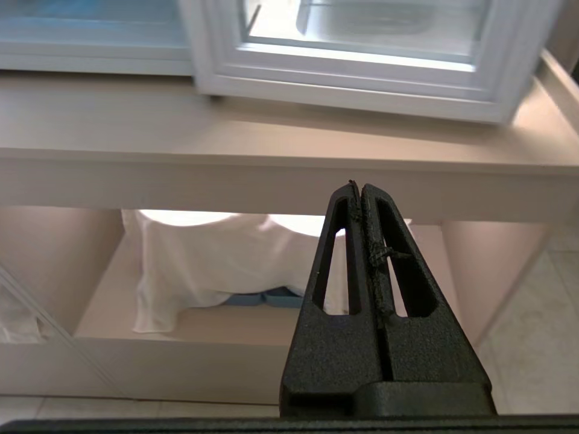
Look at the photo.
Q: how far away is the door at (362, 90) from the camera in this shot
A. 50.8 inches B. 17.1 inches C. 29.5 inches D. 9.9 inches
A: B
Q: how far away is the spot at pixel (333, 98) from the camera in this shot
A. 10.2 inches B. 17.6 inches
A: B
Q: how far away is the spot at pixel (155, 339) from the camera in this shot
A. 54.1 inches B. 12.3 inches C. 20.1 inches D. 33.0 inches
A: D
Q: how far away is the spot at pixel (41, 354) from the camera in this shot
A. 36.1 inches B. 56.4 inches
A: A
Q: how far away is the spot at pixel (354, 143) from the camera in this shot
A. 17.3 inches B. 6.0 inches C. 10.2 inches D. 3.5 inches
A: A
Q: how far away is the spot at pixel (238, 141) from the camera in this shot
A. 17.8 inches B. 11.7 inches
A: A
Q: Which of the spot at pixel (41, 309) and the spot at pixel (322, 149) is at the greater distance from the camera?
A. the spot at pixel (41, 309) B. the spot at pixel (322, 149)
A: A
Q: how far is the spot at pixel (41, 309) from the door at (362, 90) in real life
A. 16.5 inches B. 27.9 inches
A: B
